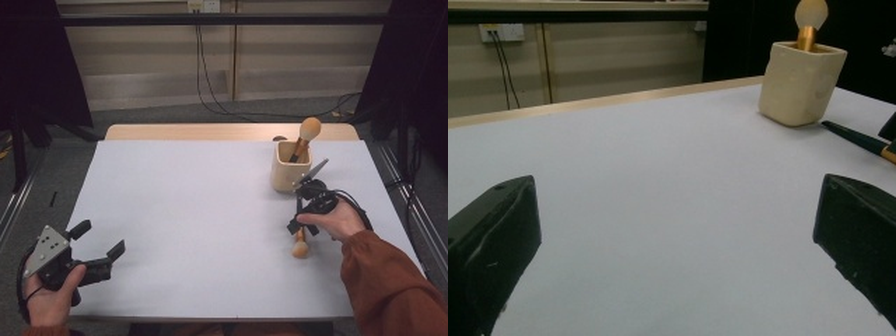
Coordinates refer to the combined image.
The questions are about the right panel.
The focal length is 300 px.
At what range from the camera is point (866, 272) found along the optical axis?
7.9cm

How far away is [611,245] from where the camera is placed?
241mm

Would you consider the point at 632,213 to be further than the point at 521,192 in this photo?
Yes

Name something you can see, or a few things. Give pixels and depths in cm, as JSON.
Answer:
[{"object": "cream wooden cup", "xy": [800, 84], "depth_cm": 43.9}]

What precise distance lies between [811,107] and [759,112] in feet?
0.269

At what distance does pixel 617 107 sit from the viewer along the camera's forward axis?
1.608 feet

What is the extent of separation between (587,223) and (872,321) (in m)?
0.218

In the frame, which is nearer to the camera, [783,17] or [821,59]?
[821,59]

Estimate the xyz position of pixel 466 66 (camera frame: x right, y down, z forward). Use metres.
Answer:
(-0.879, -0.436, 1.222)

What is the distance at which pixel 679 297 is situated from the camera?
209 millimetres

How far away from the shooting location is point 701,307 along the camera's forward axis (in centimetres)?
20.5

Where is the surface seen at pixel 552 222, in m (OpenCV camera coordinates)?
(-0.104, 0.047, 0.256)

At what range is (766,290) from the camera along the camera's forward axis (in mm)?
222

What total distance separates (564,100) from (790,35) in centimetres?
110.2

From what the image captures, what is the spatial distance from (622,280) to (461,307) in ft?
0.547

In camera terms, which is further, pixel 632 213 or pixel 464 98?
pixel 464 98

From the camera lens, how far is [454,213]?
0.252 m

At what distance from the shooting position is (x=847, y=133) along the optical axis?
455mm
